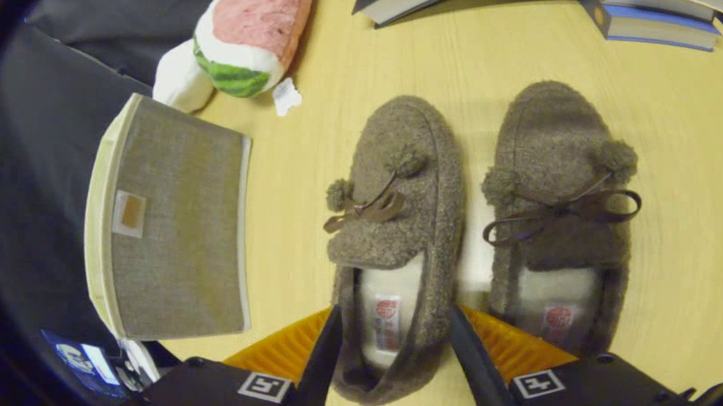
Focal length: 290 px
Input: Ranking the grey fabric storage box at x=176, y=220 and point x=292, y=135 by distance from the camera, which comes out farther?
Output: point x=292, y=135
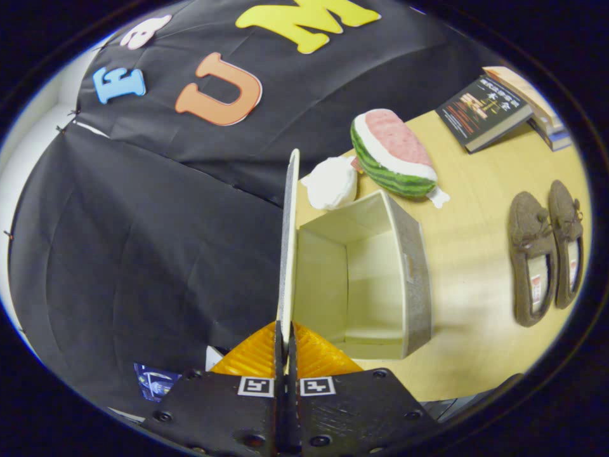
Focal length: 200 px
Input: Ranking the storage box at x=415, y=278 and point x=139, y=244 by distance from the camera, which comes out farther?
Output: point x=139, y=244
